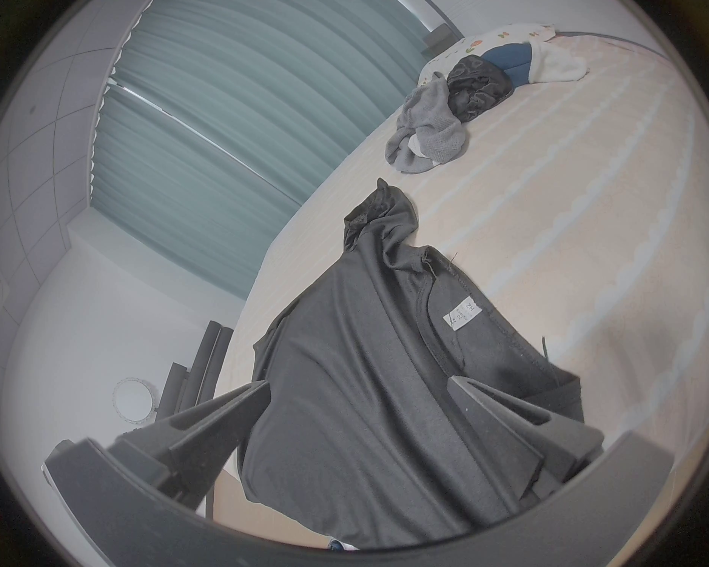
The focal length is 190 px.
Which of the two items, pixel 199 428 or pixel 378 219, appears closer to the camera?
pixel 199 428

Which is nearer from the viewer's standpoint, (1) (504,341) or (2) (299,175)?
(1) (504,341)

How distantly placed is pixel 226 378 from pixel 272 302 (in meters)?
0.409

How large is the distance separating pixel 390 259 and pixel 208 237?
224.9 centimetres

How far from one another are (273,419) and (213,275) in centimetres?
248.2

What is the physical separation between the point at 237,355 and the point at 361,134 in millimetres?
1574

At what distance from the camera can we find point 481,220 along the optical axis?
19.2cm

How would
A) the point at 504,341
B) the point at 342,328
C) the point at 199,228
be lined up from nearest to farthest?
the point at 504,341, the point at 342,328, the point at 199,228

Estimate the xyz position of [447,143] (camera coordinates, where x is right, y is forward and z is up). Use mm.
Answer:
(155, 265, 235)

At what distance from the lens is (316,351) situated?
0.296 metres

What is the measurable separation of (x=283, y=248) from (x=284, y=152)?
2.947 ft

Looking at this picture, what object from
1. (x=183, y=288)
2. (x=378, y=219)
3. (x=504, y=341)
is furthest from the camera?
(x=183, y=288)

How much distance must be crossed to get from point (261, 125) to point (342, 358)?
167.1 centimetres

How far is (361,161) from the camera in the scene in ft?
2.365

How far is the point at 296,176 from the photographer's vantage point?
56.42 inches

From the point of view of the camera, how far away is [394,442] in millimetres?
139

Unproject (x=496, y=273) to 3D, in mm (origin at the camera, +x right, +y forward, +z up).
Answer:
(131, 156, 10)

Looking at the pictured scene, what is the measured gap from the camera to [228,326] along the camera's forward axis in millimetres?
2160

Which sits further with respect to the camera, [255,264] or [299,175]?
[255,264]

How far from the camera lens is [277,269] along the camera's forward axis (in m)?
0.808

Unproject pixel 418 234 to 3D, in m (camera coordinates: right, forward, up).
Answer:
(0.089, 0.260, 0.069)

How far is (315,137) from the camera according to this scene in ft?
4.013

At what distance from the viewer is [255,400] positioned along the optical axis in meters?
0.074
